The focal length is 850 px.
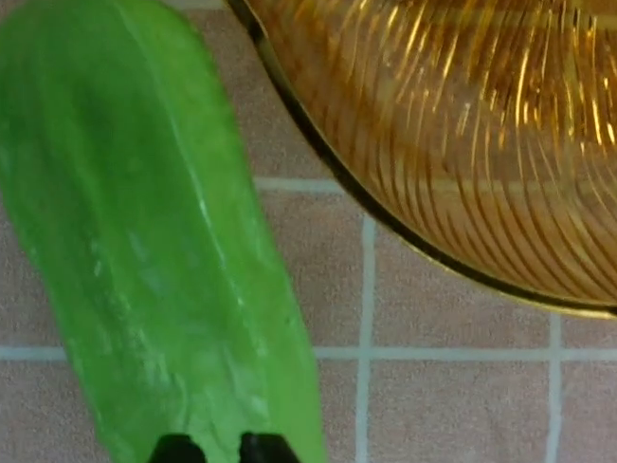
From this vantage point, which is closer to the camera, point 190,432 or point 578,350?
point 190,432

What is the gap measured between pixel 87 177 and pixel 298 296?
2.64 inches

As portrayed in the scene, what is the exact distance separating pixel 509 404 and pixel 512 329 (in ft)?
0.063

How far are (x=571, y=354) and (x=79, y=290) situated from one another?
12.9 centimetres

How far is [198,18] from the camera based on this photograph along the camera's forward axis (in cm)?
20.1

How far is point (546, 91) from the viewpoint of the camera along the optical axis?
0.721 feet

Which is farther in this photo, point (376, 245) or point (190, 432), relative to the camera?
point (376, 245)

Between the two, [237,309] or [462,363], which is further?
[462,363]

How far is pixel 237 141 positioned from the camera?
169mm

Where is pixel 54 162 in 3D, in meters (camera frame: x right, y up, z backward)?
(-0.049, 0.014, -0.163)

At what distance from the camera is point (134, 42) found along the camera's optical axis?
158 mm

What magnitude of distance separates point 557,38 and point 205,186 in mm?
107

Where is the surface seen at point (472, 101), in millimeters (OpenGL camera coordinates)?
(39, 31, -214)

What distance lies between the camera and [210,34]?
20.1cm

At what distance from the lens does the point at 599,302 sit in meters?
0.206

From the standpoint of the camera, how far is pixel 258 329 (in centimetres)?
16.3

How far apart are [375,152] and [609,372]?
8.7 cm

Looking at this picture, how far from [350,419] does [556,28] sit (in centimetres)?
10.8

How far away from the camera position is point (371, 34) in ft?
0.679

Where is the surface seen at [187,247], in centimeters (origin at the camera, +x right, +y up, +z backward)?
(-2.3, -0.3, -16.0)

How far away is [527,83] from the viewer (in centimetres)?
21.8
